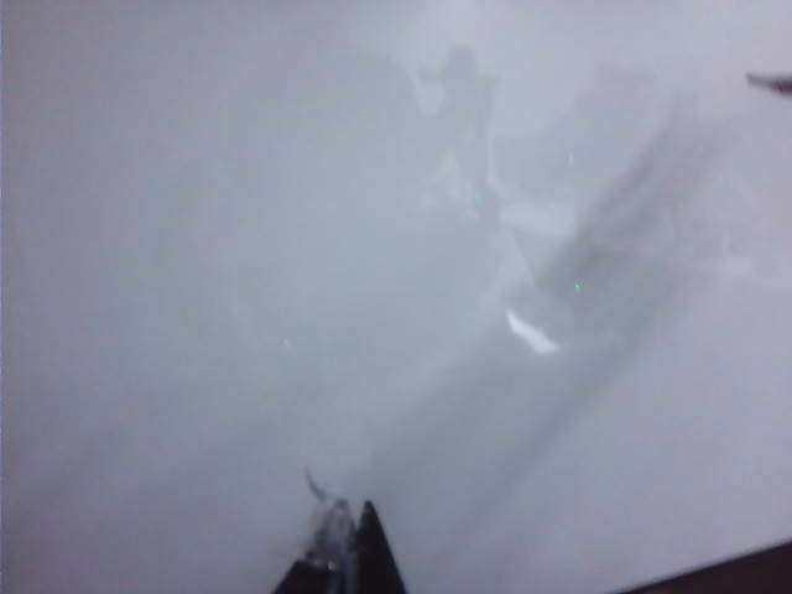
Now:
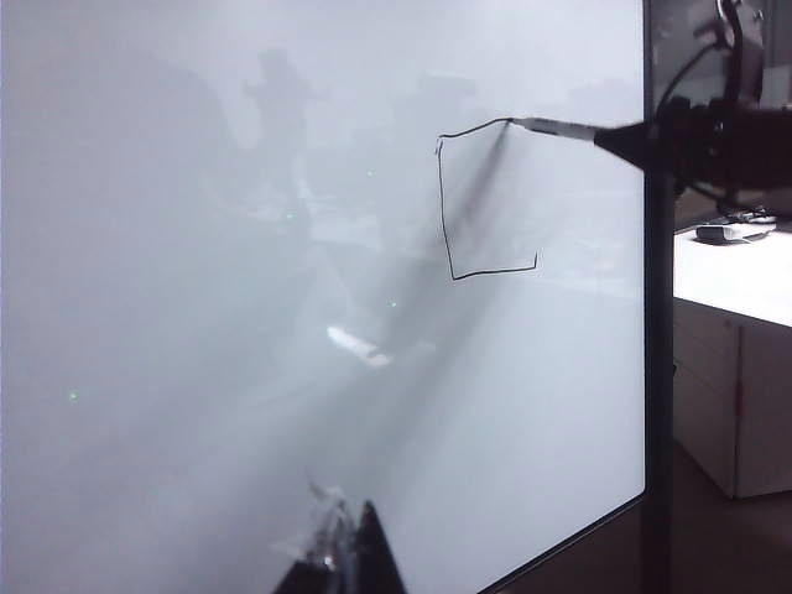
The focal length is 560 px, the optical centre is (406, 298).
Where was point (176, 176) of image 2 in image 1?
[390, 162]
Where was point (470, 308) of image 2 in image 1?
[656, 303]
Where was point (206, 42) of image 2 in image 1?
[424, 42]
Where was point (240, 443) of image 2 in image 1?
[422, 406]
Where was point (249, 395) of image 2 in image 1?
[433, 364]
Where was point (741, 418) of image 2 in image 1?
out of view
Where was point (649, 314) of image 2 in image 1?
out of view
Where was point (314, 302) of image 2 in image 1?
[498, 284]
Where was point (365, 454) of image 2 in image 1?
[534, 436]
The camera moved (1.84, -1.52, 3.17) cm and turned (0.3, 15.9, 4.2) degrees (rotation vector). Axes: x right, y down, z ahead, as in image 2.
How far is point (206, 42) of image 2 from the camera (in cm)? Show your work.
In image 1: (424, 42)
Lens distortion: small
Without the rotation = (424, 42) rotated by (-0.3, -15.9, -4.2) degrees = (246, 42)
Disparity in x = 246 - 206 = 40 px
Pixels from centre = 246 - 406 = -160 px
Depth = (focal length × move right - pixels from centre × move ahead) / disparity = (560 × 1.84 - (-160) × 3.17) / 40 = (1030.4 - (-507.2)) / 40 = 1537.6 / 40 = 38.4 cm
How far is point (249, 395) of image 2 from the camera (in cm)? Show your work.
In image 1: (433, 364)
Lens distortion: small
Without the rotation = (433, 364) rotated by (-0.3, -15.9, -4.2) degrees = (280, 372)
Disparity in x = 280 - 249 = 31 px
Pixels from centre = 280 - 406 = -126 px
Depth = (focal length × move right - pixels from centre × move ahead) / disparity = (560 × 1.84 - (-126) × 3.17) / 31 = (1030.4 - (-399.42)) / 31 = 1429.82 / 31 = 46.1 cm
